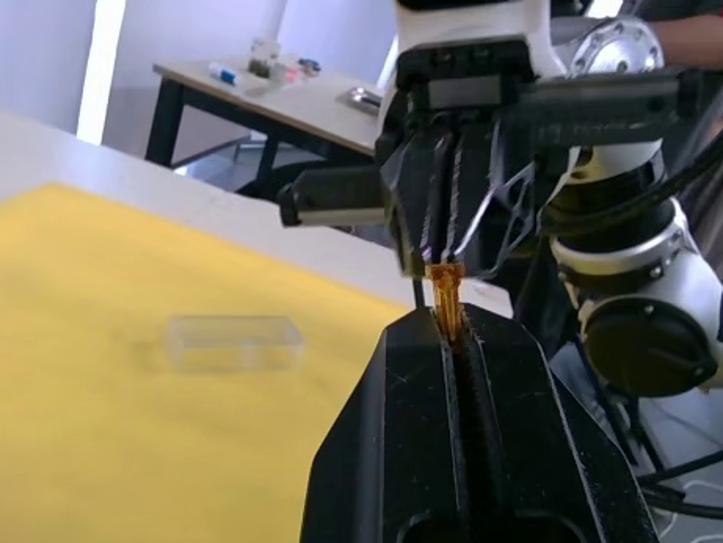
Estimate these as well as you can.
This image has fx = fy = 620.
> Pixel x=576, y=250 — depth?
317 millimetres
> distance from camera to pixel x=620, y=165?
278 millimetres
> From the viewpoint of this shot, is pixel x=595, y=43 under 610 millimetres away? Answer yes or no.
yes
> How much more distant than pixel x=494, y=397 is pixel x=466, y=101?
89 millimetres
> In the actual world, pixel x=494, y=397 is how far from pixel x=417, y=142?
88 millimetres
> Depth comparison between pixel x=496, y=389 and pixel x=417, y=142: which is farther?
pixel x=417, y=142
